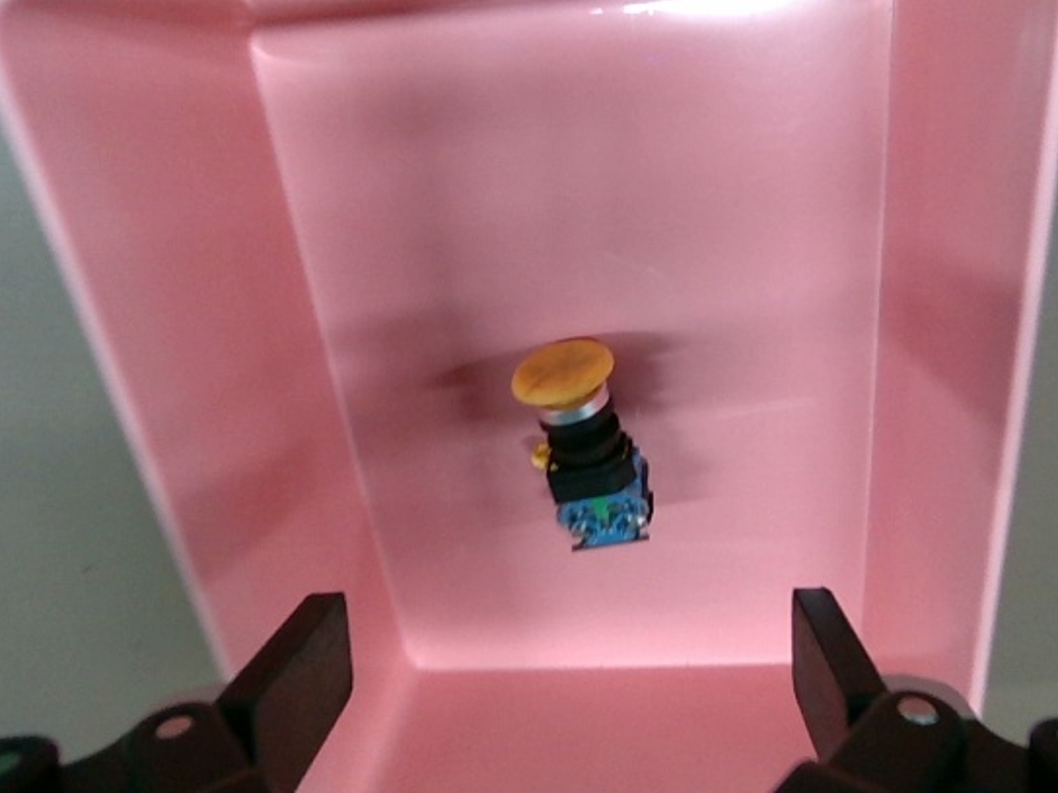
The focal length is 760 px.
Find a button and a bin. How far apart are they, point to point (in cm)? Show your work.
Button: at (578, 444), depth ≈ 28.7 cm
Bin: at (168, 344), depth ≈ 22.9 cm
Offset across the image ≈ 12.9 cm
Depth offset = 28.7 - 22.9 = 5.8 cm
Straight-line distance = √(offset across the image² + depth offset²) = √(12.9² + 5.8²) = 14.1 cm
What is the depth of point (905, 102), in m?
0.240
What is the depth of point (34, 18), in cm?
17.9
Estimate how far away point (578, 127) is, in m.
0.270
